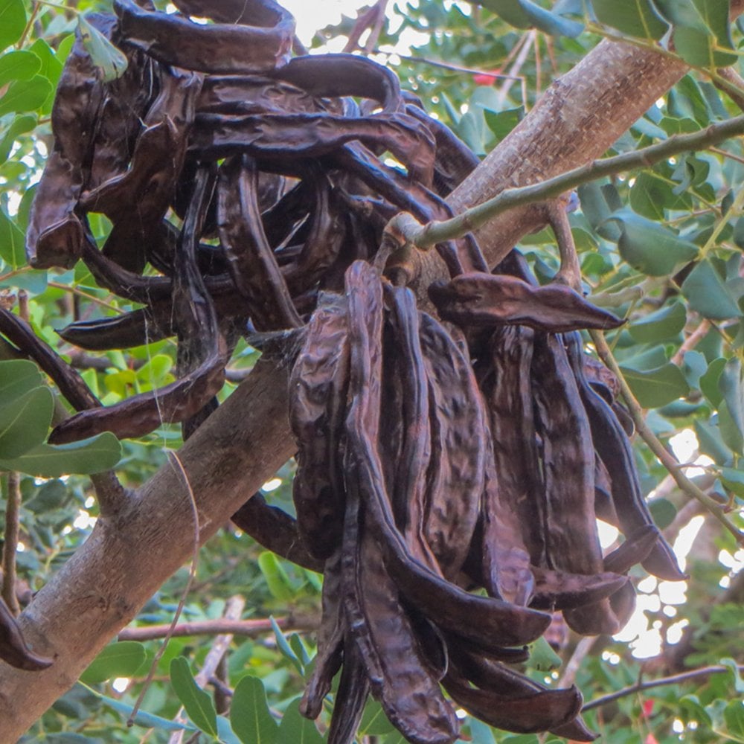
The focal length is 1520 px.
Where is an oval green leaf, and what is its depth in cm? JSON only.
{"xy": [193, 697], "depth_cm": 77.5}
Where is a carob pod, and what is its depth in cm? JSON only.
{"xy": [376, 499], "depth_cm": 57.0}
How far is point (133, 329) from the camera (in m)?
0.704
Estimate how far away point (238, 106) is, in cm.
69.1
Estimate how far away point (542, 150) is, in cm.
71.2
